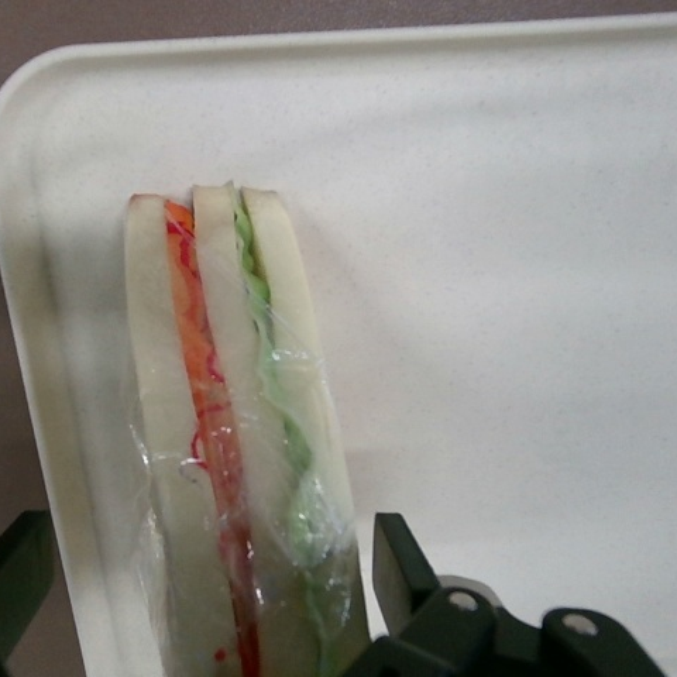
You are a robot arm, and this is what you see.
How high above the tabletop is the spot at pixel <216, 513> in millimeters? Its height is 69 millimeters.
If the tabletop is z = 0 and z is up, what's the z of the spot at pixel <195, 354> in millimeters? It's 46 millimeters up.
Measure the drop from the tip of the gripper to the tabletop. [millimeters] The drop is 40 millimeters.
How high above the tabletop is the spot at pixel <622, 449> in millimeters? It's 0 millimeters up.
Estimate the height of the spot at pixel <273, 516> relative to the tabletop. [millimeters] Its height is 68 millimeters.
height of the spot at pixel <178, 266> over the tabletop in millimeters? Its height is 29 millimeters.
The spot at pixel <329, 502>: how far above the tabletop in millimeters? It's 64 millimeters up.
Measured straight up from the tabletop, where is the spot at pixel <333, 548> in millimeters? It's 70 millimeters up.
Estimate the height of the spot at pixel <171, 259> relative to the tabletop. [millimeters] Its height is 28 millimeters.
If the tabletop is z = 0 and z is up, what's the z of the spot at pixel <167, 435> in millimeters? It's 59 millimeters up.
